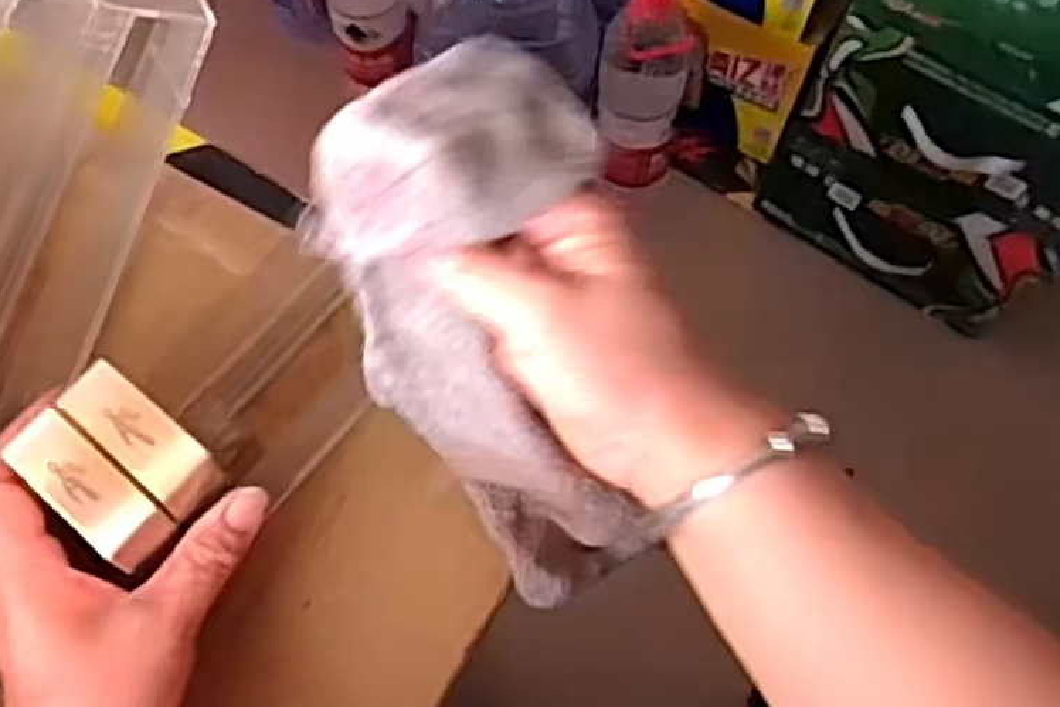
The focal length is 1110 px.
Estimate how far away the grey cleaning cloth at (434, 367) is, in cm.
41.5
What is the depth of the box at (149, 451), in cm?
40.2
